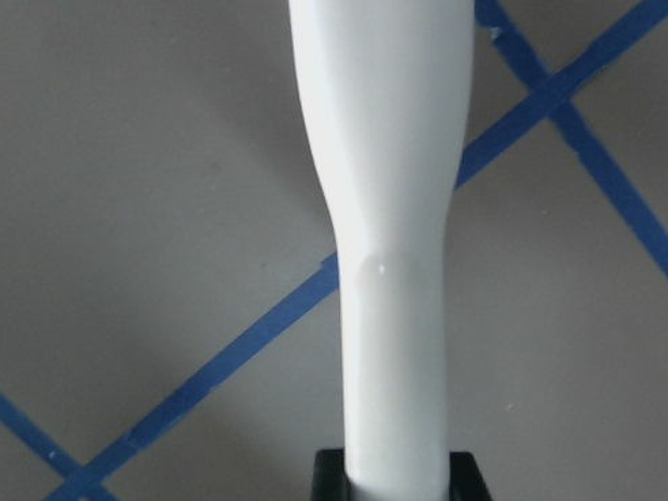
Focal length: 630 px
distance from the surface at [587, 338] to the surface at [493, 31] (mm): 120
range to the surface at [493, 31] (mm): 214
line length the surface at [129, 425] to the surface at [465, 263] (mm): 149
the surface at [36, 104] depth from viewpoint (mm): 224
the surface at [196, 83] depth value (mm): 221
the surface at [463, 296] observed depth (mm): 238
depth at the surface at [465, 263] (mm): 235
point-to-point distance the surface at [196, 83]–the surface at [463, 296] (mm): 124
